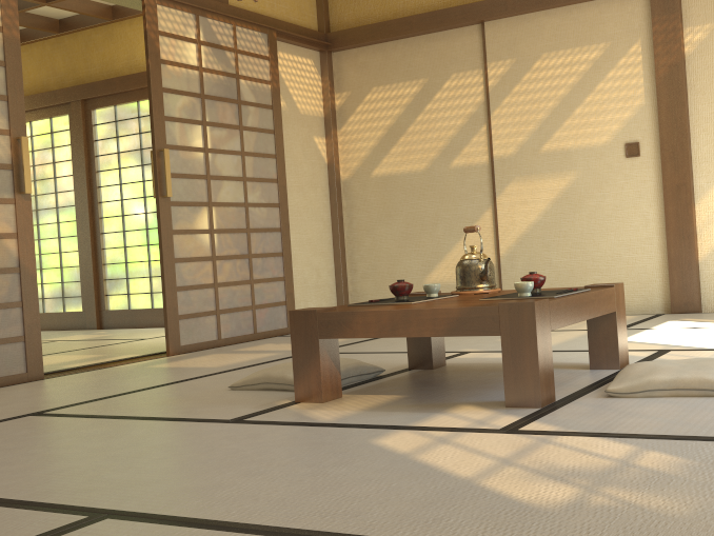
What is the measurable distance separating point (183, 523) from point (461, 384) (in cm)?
185

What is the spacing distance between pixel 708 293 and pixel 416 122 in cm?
259

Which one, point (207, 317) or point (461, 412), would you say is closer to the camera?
point (461, 412)

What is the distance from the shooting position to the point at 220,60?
21.2 feet

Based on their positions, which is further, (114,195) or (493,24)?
(114,195)

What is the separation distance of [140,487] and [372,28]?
559 centimetres

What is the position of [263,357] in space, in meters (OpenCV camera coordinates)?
(-0.52, 0.51, 5.35)

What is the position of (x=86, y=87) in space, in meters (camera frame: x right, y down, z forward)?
(-2.58, -1.73, 9.13)

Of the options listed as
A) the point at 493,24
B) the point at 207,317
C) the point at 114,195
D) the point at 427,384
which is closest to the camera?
the point at 427,384

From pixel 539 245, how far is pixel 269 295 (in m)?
2.00

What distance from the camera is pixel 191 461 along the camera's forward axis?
264 cm

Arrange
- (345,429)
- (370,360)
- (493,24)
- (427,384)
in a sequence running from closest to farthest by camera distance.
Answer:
(345,429), (427,384), (370,360), (493,24)

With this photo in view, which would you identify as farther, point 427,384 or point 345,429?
point 427,384

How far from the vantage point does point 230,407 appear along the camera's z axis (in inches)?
142

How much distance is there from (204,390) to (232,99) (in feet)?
9.68

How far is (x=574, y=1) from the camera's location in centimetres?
647

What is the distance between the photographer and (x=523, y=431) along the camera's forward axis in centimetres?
268

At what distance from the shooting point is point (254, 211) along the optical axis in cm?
669

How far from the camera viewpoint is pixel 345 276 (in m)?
7.68

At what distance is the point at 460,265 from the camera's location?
13.2ft

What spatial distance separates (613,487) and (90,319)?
793 centimetres

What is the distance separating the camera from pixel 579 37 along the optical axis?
6535 mm

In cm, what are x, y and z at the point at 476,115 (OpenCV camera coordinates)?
(91, -116, 703)
